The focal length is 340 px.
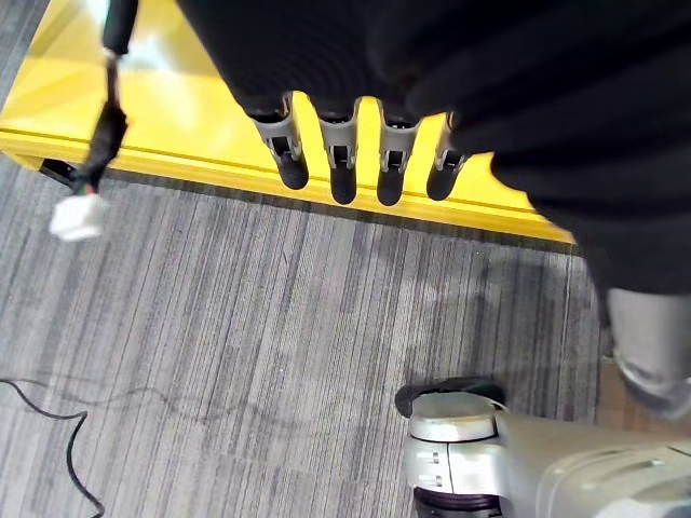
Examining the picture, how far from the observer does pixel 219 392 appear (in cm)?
62.1

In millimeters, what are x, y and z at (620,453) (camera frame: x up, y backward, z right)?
(-100, -192, 153)

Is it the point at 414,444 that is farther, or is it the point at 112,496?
the point at 112,496

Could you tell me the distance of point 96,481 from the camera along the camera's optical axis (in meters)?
0.600

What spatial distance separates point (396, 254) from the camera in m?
0.638

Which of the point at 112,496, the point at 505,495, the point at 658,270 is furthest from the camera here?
the point at 112,496

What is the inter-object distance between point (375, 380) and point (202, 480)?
1.150 feet

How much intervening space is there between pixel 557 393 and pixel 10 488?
0.994 metres

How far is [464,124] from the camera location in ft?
0.224

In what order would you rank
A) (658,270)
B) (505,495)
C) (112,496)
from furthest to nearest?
(112,496), (505,495), (658,270)

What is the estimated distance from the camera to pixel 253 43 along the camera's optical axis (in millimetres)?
68

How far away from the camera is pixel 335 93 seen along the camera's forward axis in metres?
0.077

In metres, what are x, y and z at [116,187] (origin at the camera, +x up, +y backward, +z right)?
(0.186, -0.687, -0.481)

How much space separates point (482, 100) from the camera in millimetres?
62

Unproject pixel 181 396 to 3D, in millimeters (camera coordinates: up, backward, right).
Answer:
(-217, -621, -314)

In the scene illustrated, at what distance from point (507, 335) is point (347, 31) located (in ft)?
2.045

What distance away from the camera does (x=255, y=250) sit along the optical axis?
25.77 inches

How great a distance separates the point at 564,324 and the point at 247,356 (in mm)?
571

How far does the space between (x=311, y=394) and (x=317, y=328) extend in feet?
0.390

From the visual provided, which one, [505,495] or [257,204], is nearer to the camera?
[505,495]

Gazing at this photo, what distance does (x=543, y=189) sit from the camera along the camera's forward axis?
0.071 meters

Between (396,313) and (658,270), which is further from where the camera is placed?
(396,313)

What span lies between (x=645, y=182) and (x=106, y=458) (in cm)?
81.2
